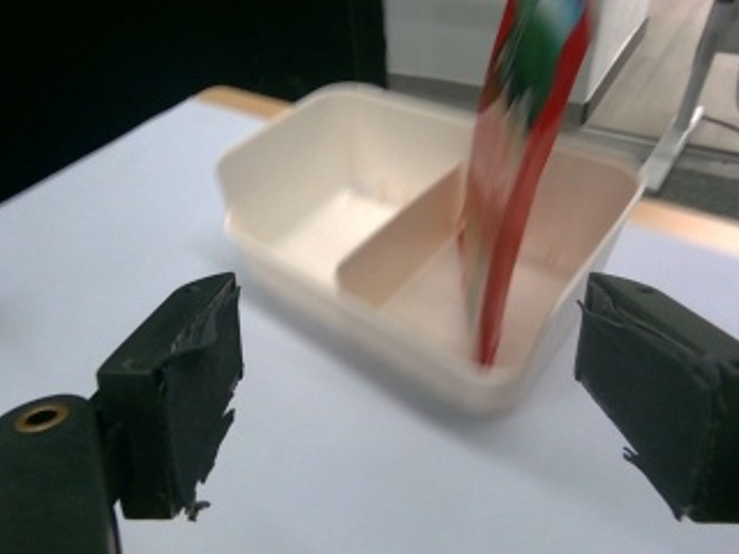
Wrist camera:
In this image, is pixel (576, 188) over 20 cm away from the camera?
yes
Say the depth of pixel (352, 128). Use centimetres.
I'd estimate 39.2 cm.
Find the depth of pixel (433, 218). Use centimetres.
Somewhere near 35.0 cm.
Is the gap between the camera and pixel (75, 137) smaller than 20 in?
no
